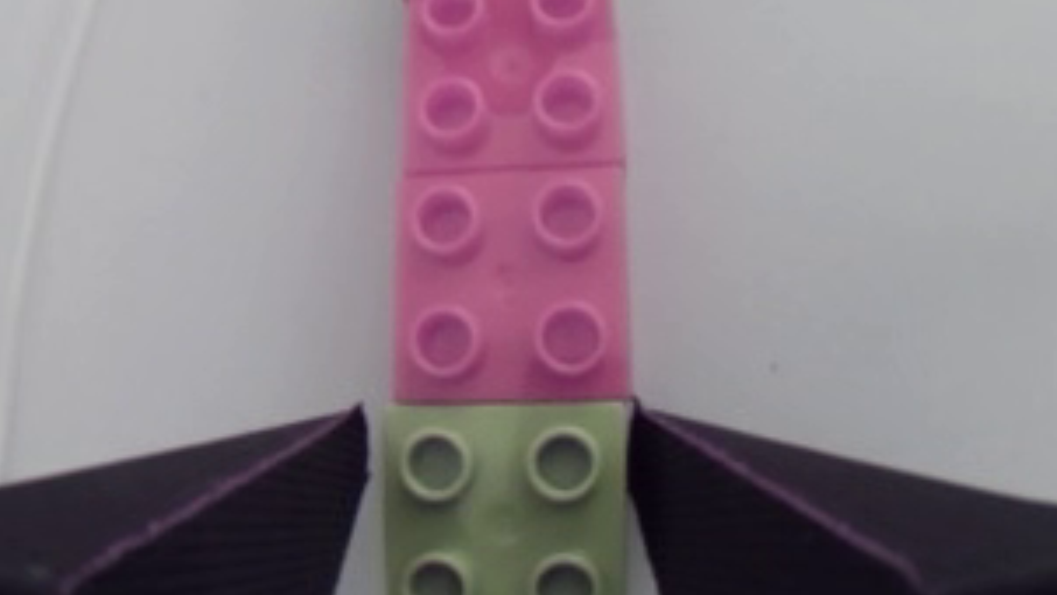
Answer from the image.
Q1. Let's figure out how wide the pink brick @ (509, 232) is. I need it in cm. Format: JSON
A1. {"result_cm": 3.1}

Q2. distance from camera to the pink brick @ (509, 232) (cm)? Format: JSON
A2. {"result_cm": 11.0}

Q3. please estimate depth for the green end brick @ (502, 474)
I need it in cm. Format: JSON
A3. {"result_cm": 10.0}

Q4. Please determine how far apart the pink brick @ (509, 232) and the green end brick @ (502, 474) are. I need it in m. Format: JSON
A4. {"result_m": 0.033}

